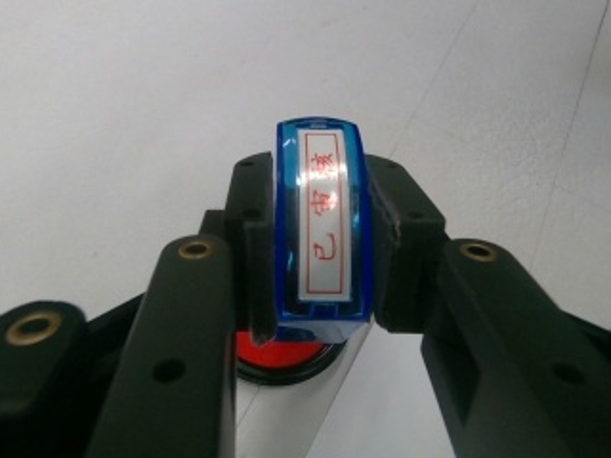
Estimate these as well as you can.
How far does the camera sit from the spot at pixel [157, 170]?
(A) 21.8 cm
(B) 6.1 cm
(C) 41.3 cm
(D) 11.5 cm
(A) 21.8 cm
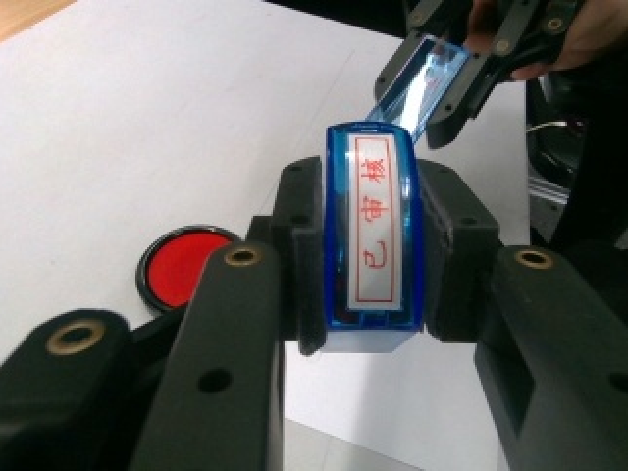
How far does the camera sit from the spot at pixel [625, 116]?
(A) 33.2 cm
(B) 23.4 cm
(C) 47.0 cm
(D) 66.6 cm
(A) 33.2 cm
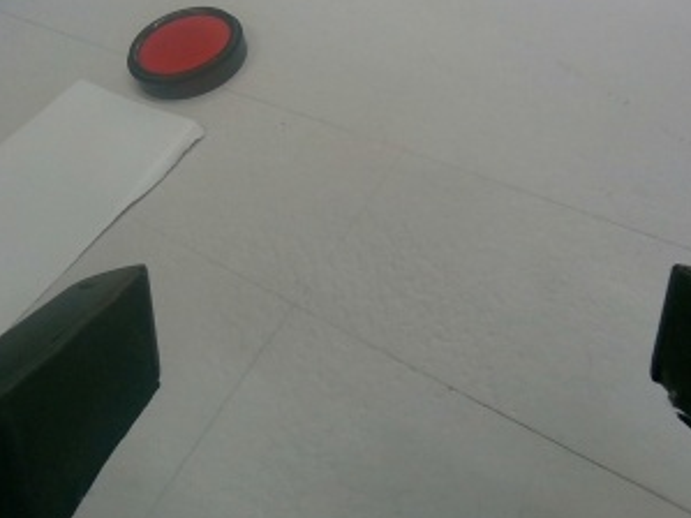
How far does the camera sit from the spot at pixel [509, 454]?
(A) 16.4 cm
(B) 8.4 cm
(A) 16.4 cm
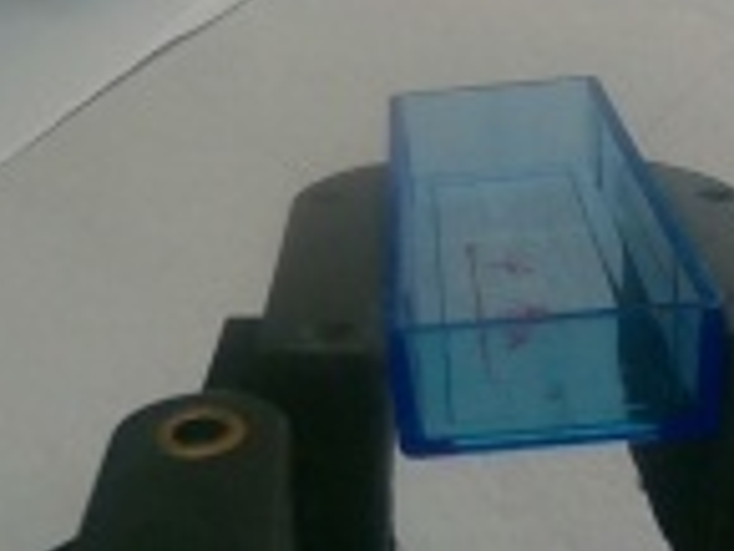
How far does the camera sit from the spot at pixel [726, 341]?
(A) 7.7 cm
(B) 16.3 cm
(A) 7.7 cm
